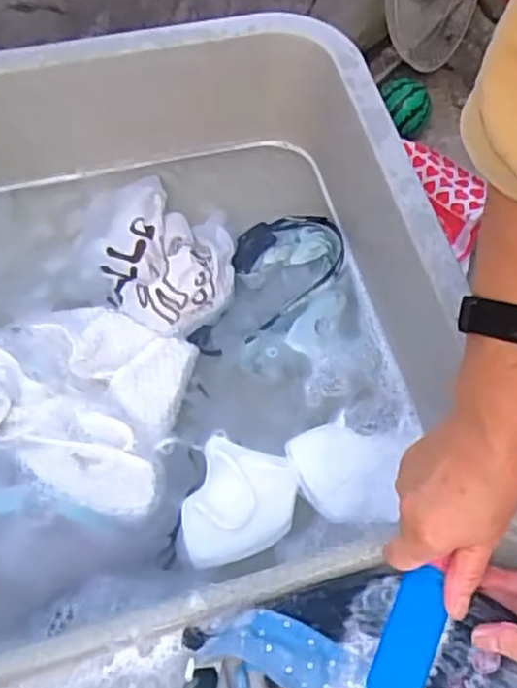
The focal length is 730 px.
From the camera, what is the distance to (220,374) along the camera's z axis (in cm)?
69.8

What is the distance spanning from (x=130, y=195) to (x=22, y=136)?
120mm

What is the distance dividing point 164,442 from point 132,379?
0.067 metres

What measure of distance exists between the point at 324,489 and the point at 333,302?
0.638 feet

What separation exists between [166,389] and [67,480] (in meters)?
0.117

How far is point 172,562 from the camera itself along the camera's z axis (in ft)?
2.013

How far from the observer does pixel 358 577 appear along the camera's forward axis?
1.585 feet

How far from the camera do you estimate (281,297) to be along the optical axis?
2.420 ft

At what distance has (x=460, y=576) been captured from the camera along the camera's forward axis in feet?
1.423

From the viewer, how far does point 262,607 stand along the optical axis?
487mm

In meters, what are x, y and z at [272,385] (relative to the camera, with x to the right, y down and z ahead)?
(0.015, 0.039, 0.683)

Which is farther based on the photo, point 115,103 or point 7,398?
point 115,103

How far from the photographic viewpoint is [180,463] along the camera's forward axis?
65.0 centimetres

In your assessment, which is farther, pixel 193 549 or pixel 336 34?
pixel 336 34

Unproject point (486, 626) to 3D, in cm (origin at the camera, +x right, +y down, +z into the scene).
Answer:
(13.7, 16.9, 42.6)

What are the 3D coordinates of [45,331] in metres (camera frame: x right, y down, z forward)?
(-0.202, -0.012, 0.714)

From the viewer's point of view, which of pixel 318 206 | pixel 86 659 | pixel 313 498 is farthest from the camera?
pixel 318 206

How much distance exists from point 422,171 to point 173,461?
3.901 ft

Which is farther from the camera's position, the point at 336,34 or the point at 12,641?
the point at 336,34

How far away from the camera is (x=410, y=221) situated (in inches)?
23.26

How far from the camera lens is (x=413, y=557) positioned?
43.9 centimetres

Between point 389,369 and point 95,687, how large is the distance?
1.195 ft

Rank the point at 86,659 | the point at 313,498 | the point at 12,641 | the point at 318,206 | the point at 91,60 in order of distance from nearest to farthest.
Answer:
the point at 86,659
the point at 12,641
the point at 313,498
the point at 91,60
the point at 318,206
